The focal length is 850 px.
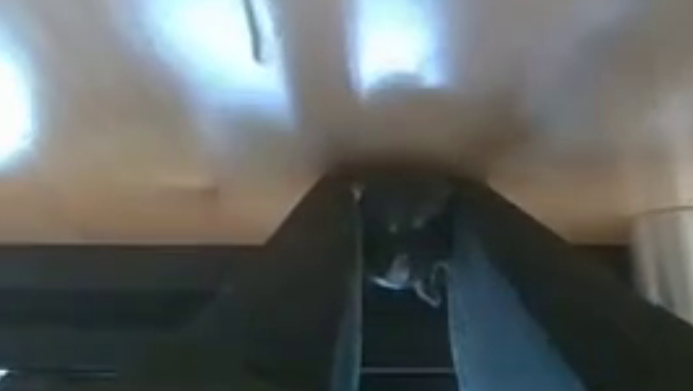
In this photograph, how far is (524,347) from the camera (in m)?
0.077

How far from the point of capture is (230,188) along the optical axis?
0.354 ft

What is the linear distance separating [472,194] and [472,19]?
38mm

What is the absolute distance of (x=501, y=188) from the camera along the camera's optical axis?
107mm

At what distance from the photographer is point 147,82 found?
81 millimetres

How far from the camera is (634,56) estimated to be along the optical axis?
0.074 m

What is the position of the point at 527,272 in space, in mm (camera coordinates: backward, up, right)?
(-82, -7, 17)

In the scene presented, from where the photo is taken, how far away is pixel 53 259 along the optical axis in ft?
0.425

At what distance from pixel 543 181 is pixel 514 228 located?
0.046 ft

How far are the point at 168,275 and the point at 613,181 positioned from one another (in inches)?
2.65

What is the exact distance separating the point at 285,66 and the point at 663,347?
1.57 inches

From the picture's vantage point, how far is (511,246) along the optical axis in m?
0.088

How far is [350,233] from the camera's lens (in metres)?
0.091

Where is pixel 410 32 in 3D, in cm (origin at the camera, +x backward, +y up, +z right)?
(-7.2, 1.4, 0.5)

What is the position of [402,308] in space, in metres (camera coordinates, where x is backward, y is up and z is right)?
(-0.126, -0.016, 0.008)

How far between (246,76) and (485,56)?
0.022 m

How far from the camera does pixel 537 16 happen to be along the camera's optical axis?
69mm
